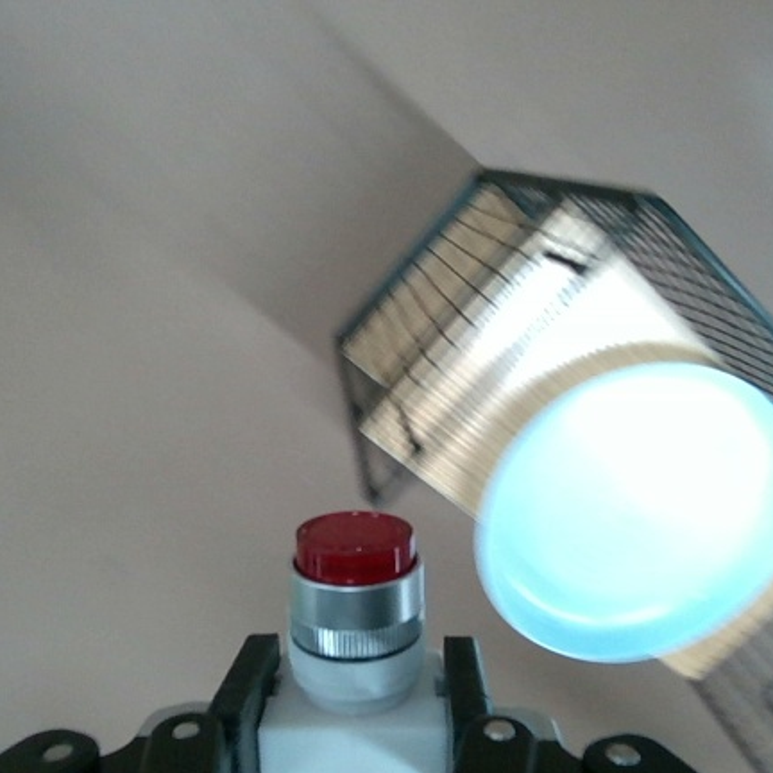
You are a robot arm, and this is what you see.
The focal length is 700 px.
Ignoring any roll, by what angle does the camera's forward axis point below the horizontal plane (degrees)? 71
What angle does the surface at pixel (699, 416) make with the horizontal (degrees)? 9
